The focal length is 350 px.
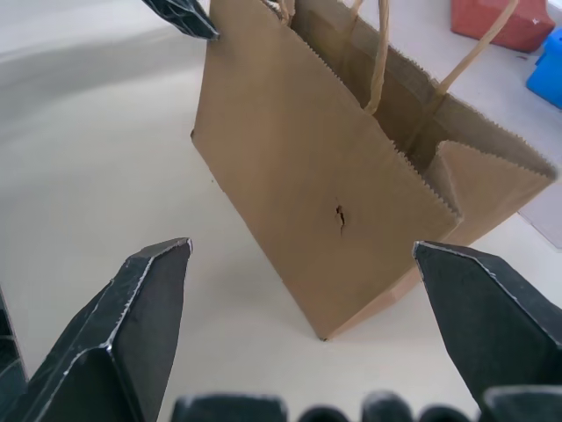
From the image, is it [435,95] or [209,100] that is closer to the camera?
[435,95]

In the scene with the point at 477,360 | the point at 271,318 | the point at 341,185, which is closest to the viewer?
the point at 477,360

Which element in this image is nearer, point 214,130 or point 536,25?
point 214,130

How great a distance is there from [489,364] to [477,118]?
13.6 centimetres

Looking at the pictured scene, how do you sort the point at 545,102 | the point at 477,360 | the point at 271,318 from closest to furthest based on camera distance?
the point at 477,360 → the point at 271,318 → the point at 545,102

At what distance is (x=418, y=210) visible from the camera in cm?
14.0

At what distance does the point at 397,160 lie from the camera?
144 mm

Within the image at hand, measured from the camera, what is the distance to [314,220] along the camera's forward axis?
0.20 m

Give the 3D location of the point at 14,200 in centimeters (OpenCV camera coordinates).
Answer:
(-19.9, -0.8, 25.9)

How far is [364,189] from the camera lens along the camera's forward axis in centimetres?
16.3

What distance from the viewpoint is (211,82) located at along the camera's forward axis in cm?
25.6

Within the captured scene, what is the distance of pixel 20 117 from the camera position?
30.0 cm

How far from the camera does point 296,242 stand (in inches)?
8.88

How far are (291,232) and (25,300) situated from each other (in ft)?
0.59

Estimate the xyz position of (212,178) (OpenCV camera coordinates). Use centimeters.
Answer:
(-5.6, -2.7, 29.5)

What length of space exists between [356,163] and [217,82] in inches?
5.40

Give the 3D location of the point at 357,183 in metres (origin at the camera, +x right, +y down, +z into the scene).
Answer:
(0.038, -0.013, 0.166)

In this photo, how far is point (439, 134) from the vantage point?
0.18 meters

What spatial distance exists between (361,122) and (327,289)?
10.5cm

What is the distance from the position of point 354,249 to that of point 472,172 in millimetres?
67

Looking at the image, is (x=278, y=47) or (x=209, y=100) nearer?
(x=278, y=47)

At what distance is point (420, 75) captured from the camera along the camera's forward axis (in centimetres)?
18.5
